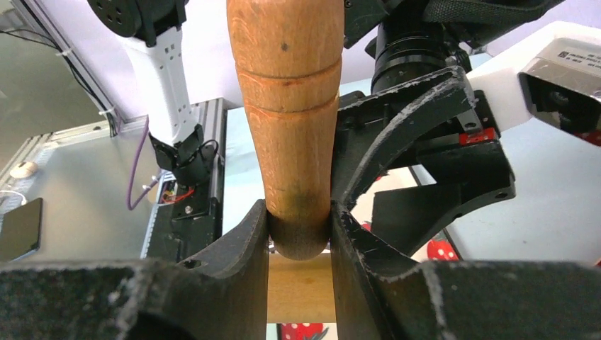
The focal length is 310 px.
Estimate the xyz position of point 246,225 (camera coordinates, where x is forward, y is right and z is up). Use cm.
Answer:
(10.8, -2.0, -1.9)

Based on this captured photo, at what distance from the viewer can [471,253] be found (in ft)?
1.441

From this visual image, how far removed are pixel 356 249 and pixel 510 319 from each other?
54mm

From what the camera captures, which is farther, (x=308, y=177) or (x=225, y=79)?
(x=225, y=79)

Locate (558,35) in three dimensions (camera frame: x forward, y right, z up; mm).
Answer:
(152, 128, 68)

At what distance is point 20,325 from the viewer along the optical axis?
1.21 inches

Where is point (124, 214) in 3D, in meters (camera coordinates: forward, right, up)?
(0.604, -0.356, -0.087)

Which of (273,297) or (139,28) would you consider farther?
(139,28)

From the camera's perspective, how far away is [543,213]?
461 millimetres

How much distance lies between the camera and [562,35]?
15.1 cm

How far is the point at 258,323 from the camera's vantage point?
9.5cm

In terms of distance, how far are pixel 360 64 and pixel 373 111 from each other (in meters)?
0.728

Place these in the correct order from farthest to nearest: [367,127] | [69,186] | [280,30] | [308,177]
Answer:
[69,186] → [367,127] → [308,177] → [280,30]

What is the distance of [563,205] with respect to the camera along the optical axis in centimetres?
46.6

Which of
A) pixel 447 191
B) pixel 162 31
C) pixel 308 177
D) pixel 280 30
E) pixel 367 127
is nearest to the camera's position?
pixel 280 30

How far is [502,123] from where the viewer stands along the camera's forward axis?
0.608 ft

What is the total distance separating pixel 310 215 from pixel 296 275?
6.9cm

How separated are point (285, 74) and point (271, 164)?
0.033m

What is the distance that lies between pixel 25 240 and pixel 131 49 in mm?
506

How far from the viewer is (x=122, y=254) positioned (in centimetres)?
53.7

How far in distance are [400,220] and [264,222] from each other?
0.476 ft

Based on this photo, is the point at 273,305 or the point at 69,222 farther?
the point at 69,222

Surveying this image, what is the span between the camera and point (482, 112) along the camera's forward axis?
179 mm
